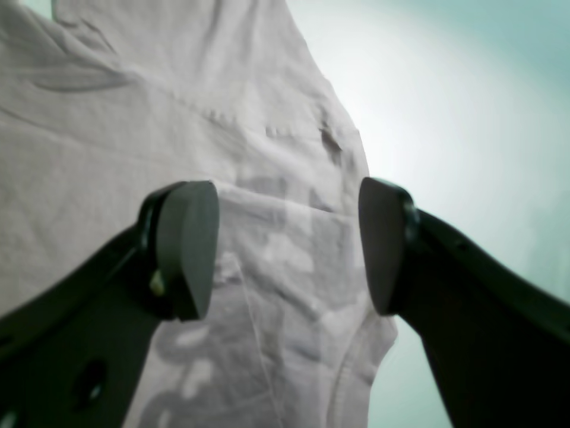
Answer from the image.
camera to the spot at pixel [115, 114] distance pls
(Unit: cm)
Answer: 22.9 cm.
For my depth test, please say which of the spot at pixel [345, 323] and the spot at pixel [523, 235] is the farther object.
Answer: The spot at pixel [523, 235].
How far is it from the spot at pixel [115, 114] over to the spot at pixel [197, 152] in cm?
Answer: I'd say 6.1 cm.
